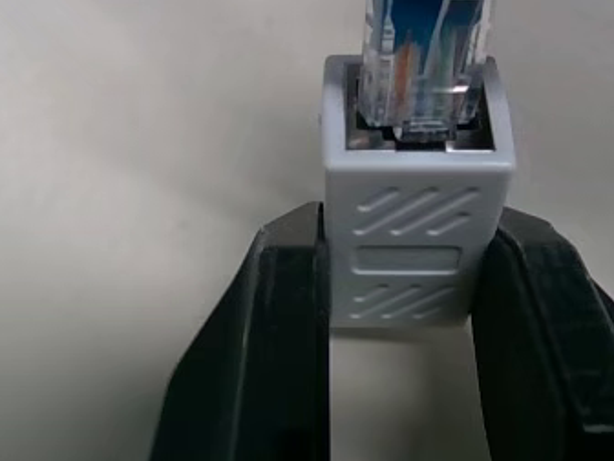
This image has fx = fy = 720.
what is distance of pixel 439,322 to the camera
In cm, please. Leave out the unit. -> 9.7
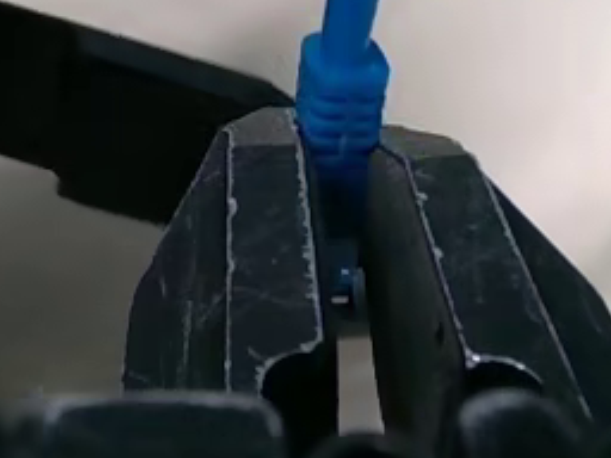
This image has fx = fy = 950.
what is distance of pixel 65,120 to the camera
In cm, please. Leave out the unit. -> 12.8
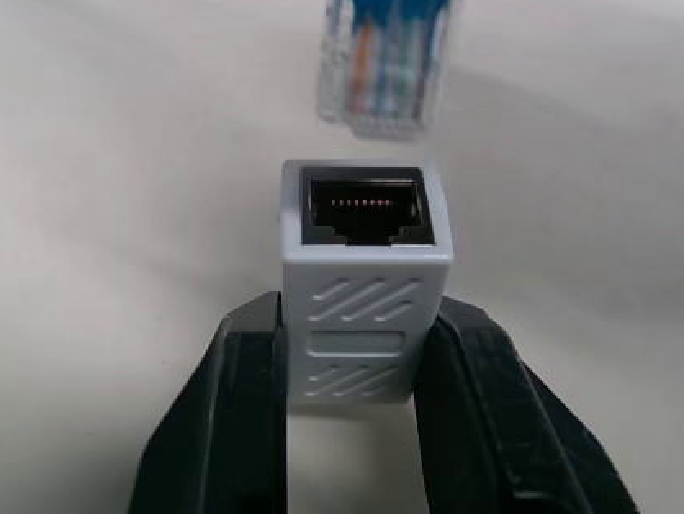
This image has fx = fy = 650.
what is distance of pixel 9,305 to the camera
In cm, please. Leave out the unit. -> 11.4
